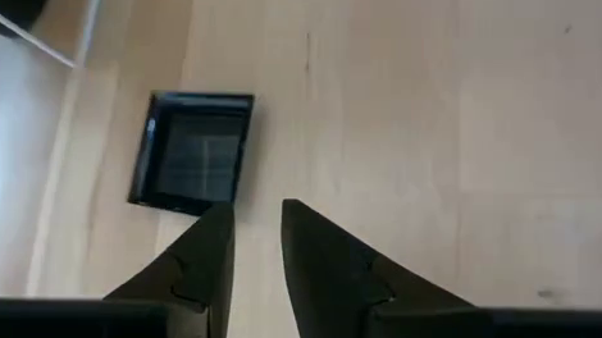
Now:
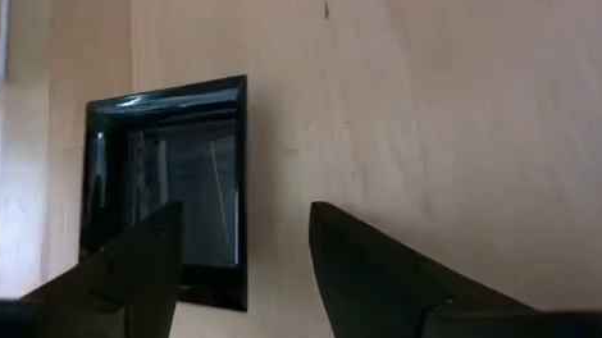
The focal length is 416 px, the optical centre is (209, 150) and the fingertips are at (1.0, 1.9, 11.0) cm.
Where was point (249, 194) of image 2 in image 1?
[240, 182]
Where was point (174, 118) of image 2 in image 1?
[206, 111]
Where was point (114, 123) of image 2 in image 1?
[166, 107]
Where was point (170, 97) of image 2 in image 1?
[208, 98]
